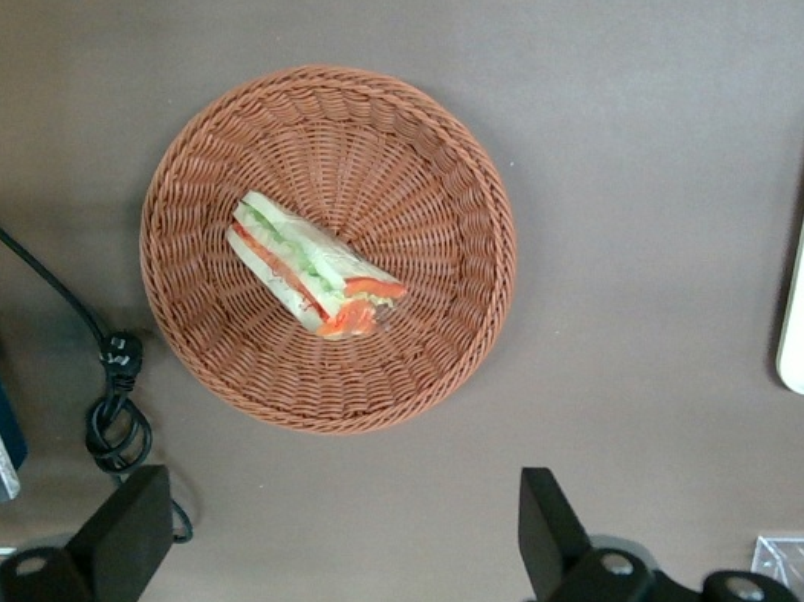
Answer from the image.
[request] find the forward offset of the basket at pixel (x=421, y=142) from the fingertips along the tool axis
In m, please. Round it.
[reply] 0.32 m
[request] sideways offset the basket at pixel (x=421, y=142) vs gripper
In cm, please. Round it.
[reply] Right: 4 cm
